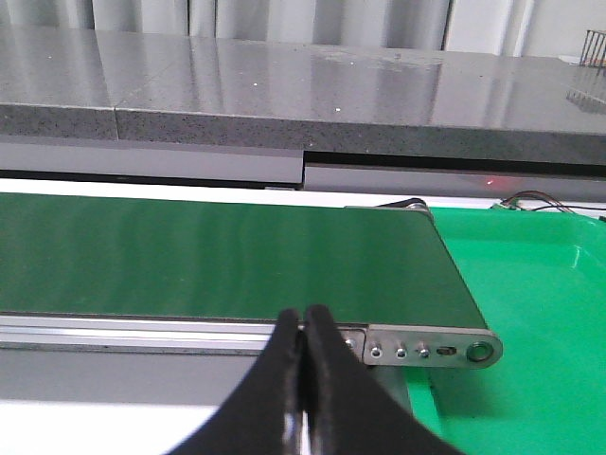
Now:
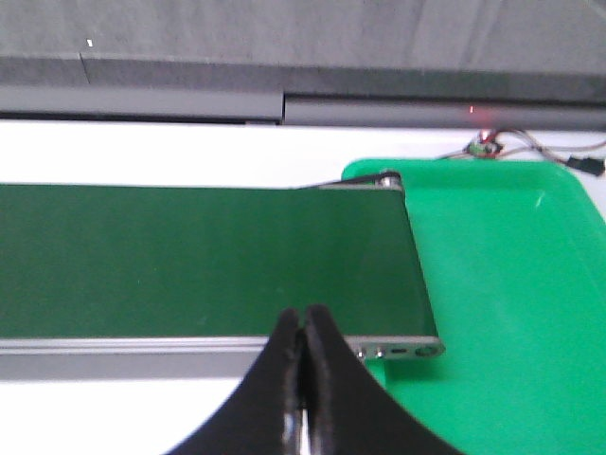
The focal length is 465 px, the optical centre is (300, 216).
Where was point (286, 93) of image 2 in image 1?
[306, 153]
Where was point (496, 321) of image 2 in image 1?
[555, 356]
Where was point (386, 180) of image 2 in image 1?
[412, 205]
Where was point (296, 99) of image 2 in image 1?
[316, 163]
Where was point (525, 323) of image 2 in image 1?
[588, 359]
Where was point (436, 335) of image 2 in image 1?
[489, 329]
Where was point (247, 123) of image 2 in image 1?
[266, 188]
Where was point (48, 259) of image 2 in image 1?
[51, 250]
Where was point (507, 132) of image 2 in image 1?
[530, 194]
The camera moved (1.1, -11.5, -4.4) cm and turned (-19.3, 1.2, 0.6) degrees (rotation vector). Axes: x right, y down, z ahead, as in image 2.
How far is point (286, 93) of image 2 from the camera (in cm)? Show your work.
Same point in image 1: (306, 153)
Lens distortion: small
Without the rotation = (306, 153) rotated by (19.3, -1.2, -0.6) degrees = (295, -21)
Disparity in y = -21 - 93 = -114 px
Pixels from centre = -21 - 216 = -237 px
Depth = (focal length * move down - pixels from centre * move ahead) / disparity = (465 * (-11.5) - (-237) * (-4.4)) / (-114) = (-5347.5 - 1042.8) / (-114) = -6390.3 / (-114) = 56.1 cm
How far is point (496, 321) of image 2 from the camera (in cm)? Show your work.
Same point in image 1: (555, 356)
Lens distortion: small
Without the rotation = (555, 356) rotated by (19.3, -1.2, -0.6) degrees = (533, 192)
Disparity in y = 192 - 321 = -129 px
Pixels from centre = 192 - 216 = -24 px
Depth = (focal length * move down - pixels from centre * move ahead) / disparity = (465 * (-11.5) - (-24) * (-4.4)) / (-129) = (-5347.5 - 105.6) / (-129) = -5453.1 / (-129) = 42.3 cm
